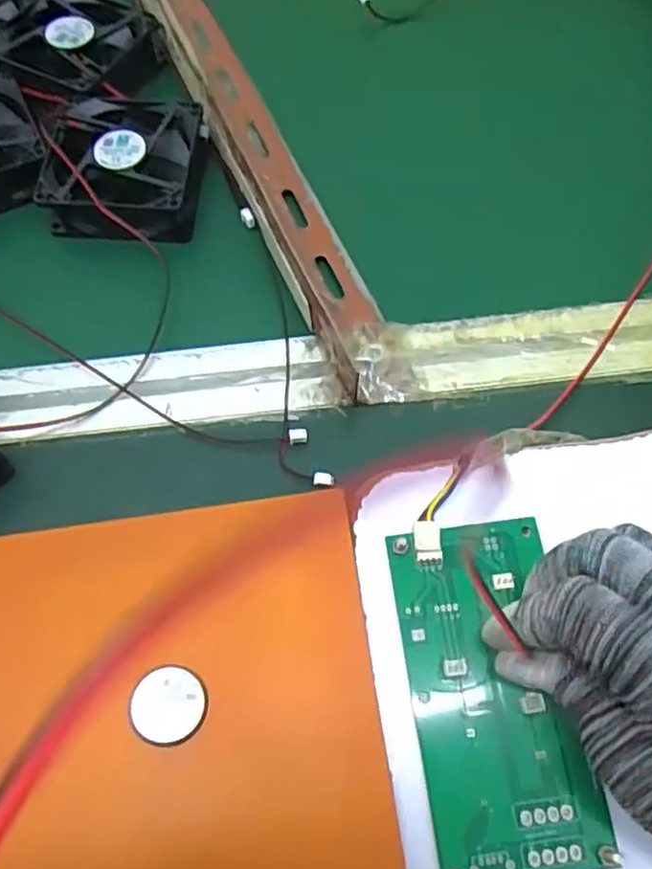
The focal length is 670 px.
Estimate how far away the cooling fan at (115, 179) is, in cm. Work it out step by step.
Edge pixels: (42, 170), (204, 170)
Physical span ≈ 9.1 cm
Span in the image = 204 - 42 = 162 px
Distance from the camera = focal length · physical span / span in the image = 670 · 9.1 / 162 = 37.6 cm
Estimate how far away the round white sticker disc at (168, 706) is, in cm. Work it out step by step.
Edge pixels: (166, 665), (166, 747)
Physical span ≈ 3.2 cm
Span in the image = 747 - 665 = 82 px
Distance from the camera = focal length · physical span / span in the image = 670 · 3.2 / 82 = 26.1 cm
